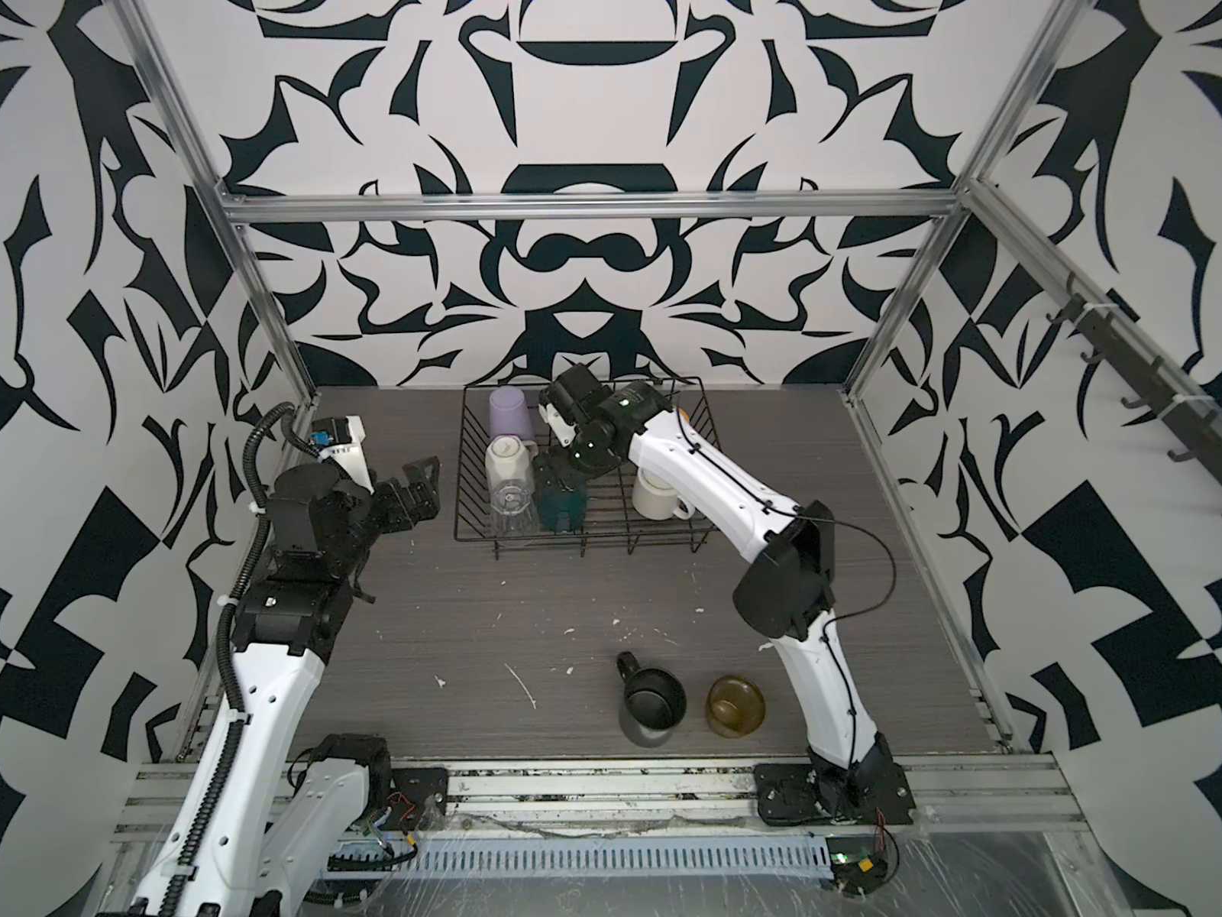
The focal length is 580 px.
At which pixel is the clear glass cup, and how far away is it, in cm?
(512, 515), 92.2 cm
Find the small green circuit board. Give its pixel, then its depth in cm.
(858, 866), 71.4 cm
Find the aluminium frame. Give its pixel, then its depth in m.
(966, 207), 0.919 m
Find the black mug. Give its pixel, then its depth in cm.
(655, 698), 83.1 cm
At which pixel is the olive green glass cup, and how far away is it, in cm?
(736, 706), 82.0 cm
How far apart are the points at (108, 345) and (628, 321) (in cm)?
83.8
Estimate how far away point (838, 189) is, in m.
0.955
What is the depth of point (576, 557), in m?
0.977
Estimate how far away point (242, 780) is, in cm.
42.0
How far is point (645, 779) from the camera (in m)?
0.775
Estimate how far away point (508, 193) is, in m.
0.962
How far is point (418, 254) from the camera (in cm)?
103.3
